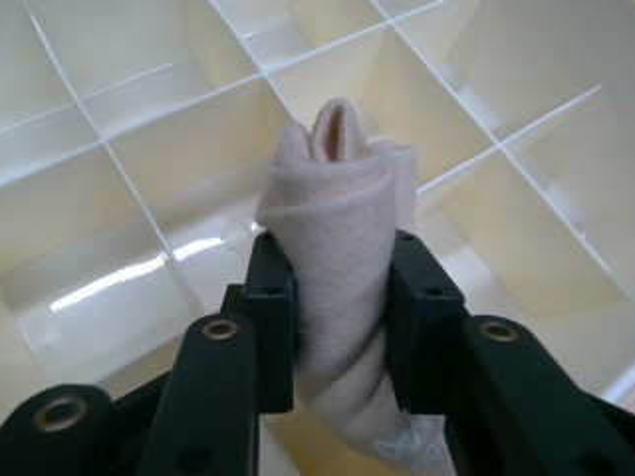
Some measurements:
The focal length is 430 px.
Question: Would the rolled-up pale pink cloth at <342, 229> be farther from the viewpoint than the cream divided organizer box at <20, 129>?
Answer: No.

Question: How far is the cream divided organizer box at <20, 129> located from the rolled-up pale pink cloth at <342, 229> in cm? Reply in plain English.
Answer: 15.9 centimetres

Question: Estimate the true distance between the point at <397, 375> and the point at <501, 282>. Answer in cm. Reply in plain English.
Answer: Somewhere around 11.9 centimetres.

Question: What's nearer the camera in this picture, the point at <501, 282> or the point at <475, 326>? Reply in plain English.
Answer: Should be the point at <475, 326>.

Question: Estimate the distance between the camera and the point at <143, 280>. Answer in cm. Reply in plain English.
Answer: Close to 15.8 centimetres.

